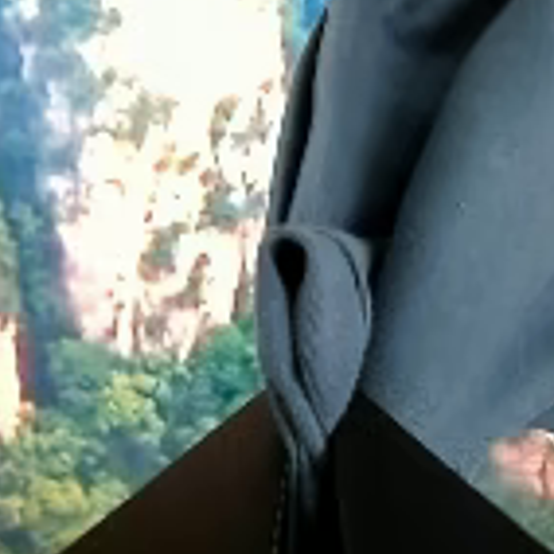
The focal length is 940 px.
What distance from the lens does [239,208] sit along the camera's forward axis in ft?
1.023

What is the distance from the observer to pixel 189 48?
0.987 feet

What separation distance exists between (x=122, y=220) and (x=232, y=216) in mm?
36

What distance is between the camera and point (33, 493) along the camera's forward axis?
332mm

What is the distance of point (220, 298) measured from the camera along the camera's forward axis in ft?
1.044

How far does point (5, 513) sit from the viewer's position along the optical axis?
334 millimetres

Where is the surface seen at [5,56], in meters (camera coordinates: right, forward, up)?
(-0.086, 0.300, 0.070)

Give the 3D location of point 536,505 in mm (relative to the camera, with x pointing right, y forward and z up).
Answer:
(94, 339, -83)

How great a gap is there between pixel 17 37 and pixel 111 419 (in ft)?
0.430

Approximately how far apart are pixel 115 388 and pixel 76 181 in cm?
7.2

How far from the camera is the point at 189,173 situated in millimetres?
309

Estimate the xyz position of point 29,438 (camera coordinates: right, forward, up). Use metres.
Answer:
(-0.086, 0.328, -0.056)

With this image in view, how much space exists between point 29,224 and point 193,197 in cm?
5.5

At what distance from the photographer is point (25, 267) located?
0.315 m

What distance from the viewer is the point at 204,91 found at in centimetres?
30.4

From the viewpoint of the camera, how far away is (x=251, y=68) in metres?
0.302
